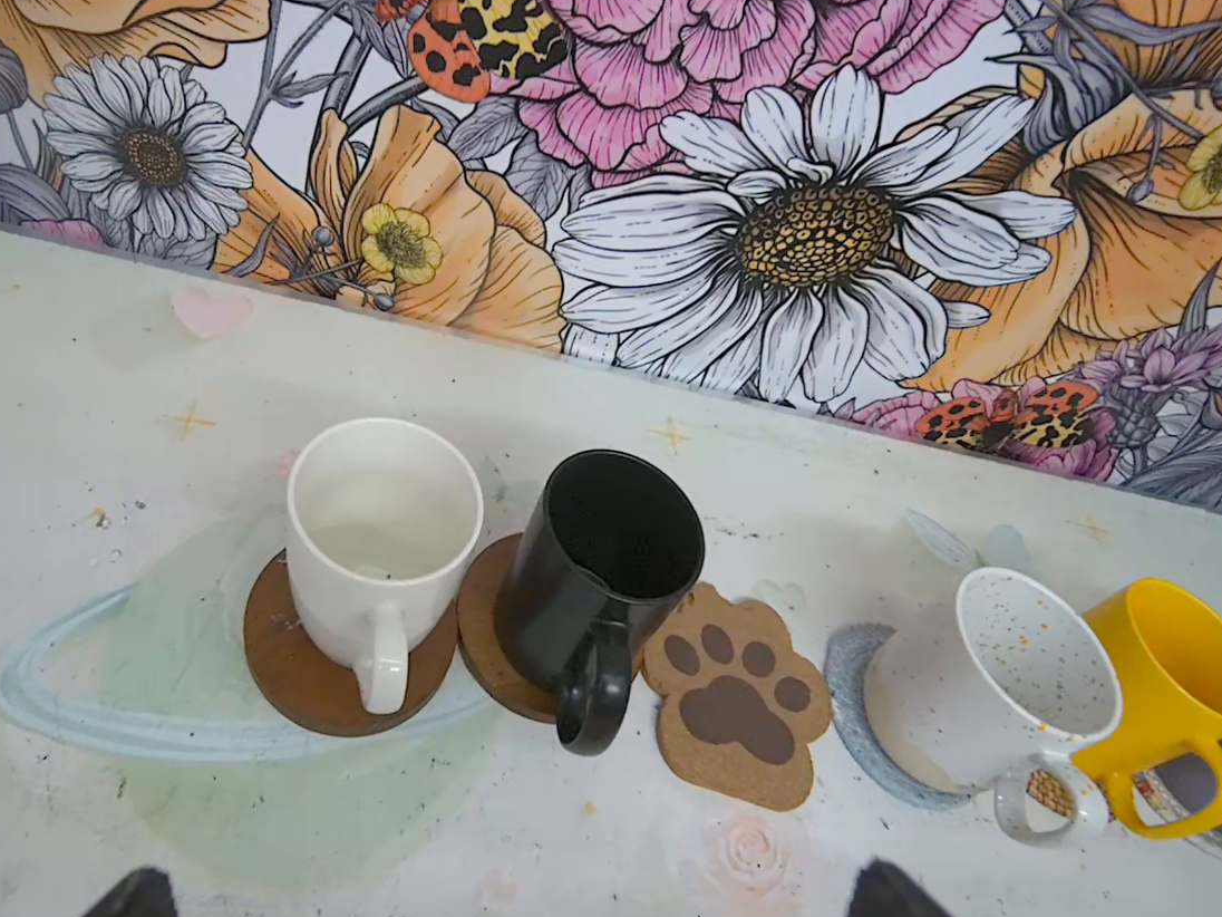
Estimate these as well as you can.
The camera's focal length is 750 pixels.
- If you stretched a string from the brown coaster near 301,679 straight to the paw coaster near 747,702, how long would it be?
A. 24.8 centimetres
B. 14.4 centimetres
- A. 24.8 centimetres
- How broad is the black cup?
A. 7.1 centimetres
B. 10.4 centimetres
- A. 7.1 centimetres
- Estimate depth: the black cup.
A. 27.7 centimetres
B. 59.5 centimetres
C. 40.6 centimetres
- C. 40.6 centimetres
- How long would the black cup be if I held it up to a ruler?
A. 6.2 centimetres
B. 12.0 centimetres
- B. 12.0 centimetres
